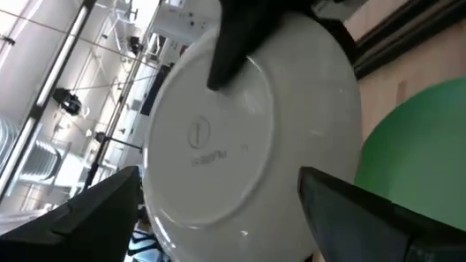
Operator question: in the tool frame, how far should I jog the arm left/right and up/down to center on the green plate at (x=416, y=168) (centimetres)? right by 23.9; down by 9.7
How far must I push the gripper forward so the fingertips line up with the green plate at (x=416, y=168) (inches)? 7.4
